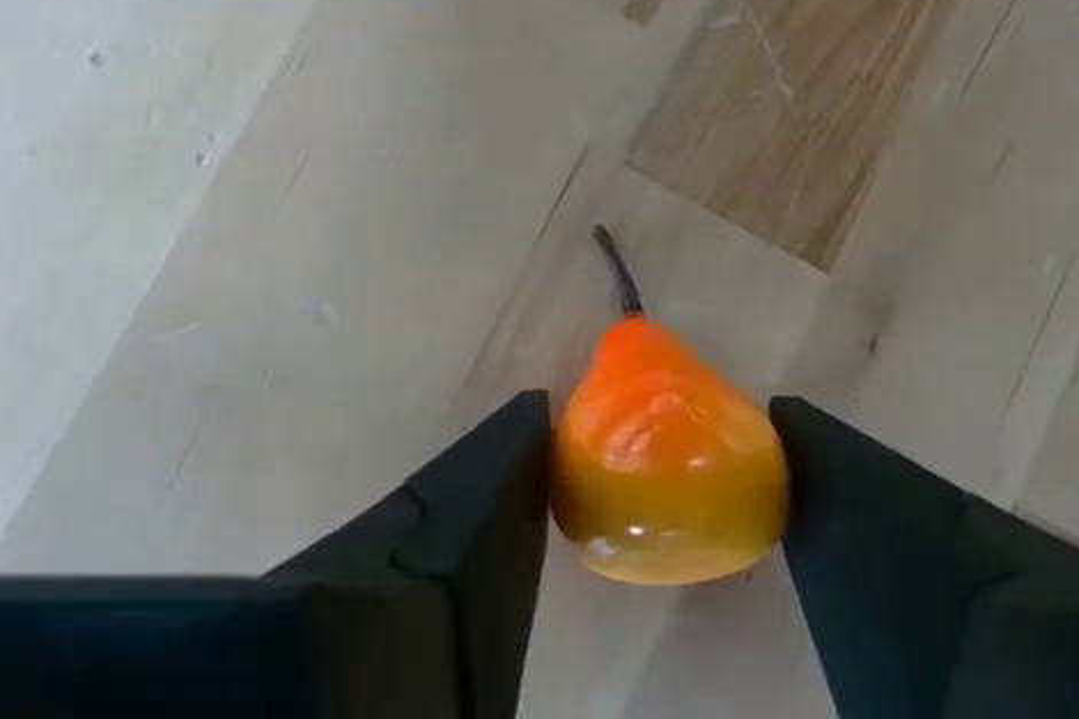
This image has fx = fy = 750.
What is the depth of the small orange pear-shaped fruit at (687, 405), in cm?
9.4
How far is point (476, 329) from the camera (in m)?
0.107
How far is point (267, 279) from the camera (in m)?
0.104
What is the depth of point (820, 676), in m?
0.110
